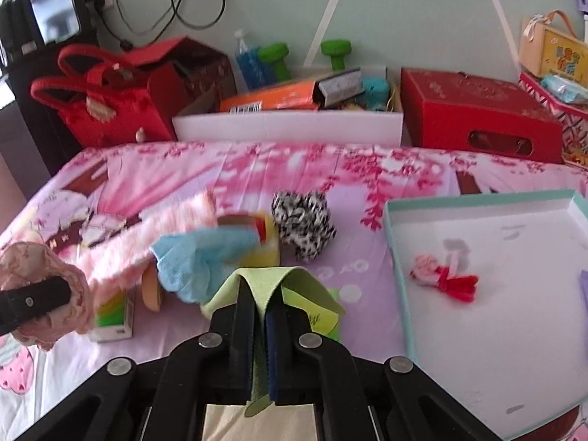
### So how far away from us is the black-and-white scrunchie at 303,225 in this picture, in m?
The camera is 0.250 m from the black-and-white scrunchie at 303,225.

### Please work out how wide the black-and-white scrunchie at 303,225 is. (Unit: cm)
About 4.7 cm.

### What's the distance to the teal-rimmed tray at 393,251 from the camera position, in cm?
22.1 cm from the camera.

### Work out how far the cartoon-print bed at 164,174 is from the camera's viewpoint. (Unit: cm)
42.9 cm or so.

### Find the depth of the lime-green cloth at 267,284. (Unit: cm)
Somewhere near 10.5 cm.

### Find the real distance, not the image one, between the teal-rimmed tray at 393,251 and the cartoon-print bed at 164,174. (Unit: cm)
The distance is about 33.6 cm.

